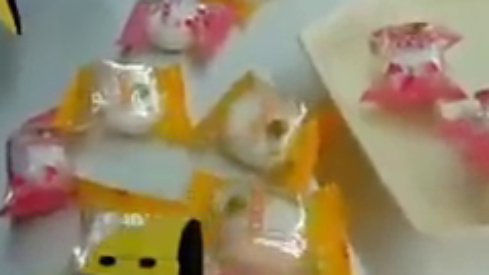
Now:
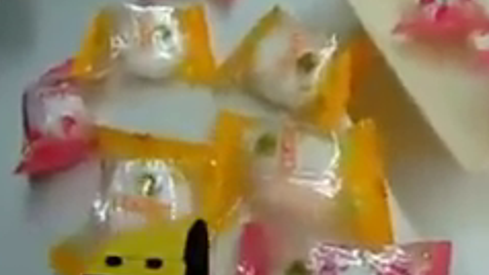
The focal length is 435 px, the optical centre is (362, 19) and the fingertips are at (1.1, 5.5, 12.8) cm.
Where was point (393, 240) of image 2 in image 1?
out of view
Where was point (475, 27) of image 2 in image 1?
[440, 96]
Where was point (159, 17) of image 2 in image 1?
[138, 76]
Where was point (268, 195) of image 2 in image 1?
[236, 253]
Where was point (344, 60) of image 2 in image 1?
[312, 127]
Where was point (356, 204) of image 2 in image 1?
[319, 265]
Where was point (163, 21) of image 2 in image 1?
[141, 80]
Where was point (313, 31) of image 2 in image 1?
[283, 97]
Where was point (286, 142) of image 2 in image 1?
[255, 205]
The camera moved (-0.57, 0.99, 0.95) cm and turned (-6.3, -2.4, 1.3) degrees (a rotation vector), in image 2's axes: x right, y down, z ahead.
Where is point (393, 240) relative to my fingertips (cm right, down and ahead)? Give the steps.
Match in image 1: out of view, so can't triangulate
Depth by eye ≈ 12.9 cm
Right of the camera ≈ 1.0 cm
Down from the camera ≈ 7.3 cm
From the fingertips = (right, down, depth) − fingertips = (1.0, 7.3, 12.9) − (1.1, 5.5, 12.8) = (-0.1, 1.8, 0.1) cm
Between the fingers? maybe
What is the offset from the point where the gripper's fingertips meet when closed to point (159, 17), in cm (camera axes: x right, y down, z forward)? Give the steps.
Match in image 1: (138, 76)
Lens distortion: too large to triangulate
Depth by eye ≈ 19.3 cm
Right of the camera ≈ -9.8 cm
Down from the camera ≈ -0.1 cm
From the fingertips = (right, down, depth) − fingertips = (-9.8, -0.1, 19.3) − (1.1, 5.5, 12.8) = (-10.9, -5.6, 6.5) cm
Between the fingers? no
